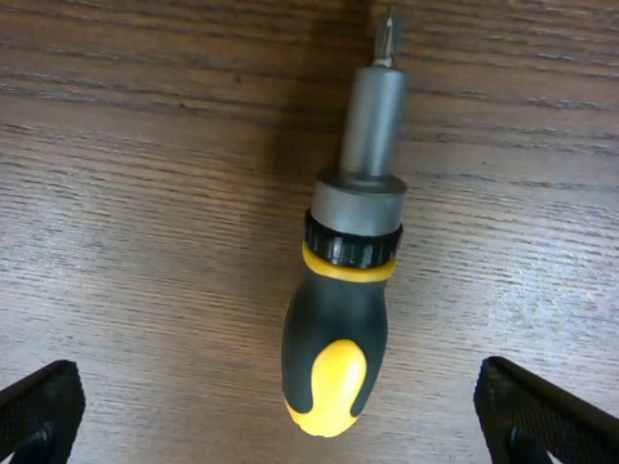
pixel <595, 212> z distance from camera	12.0 centimeters
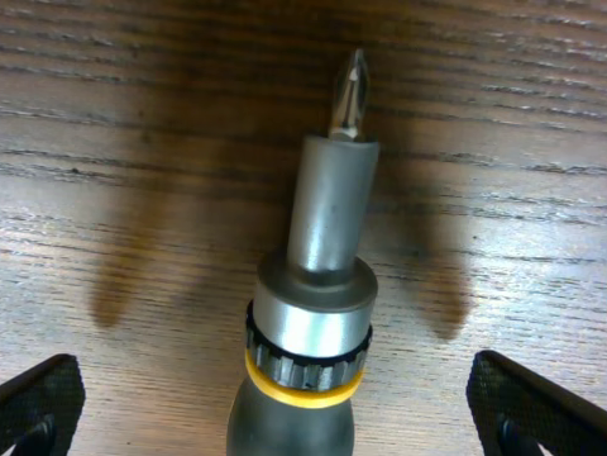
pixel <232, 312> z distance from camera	9.6 centimeters
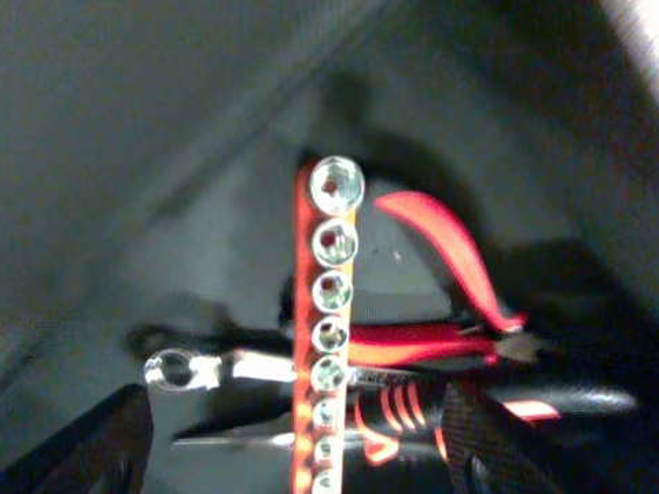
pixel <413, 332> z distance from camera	16.8 centimeters
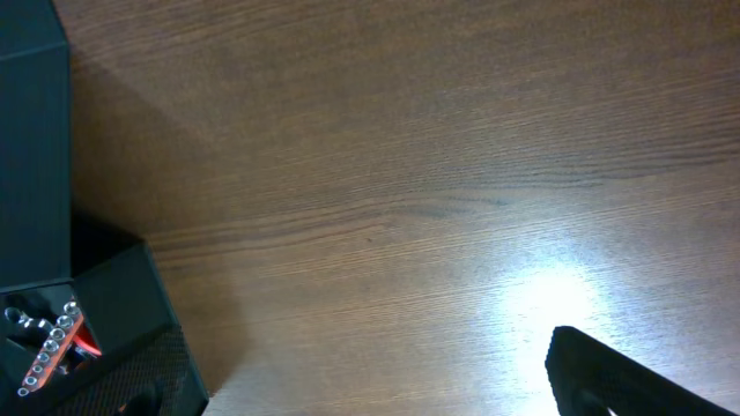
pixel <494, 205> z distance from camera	31.0 centimeters
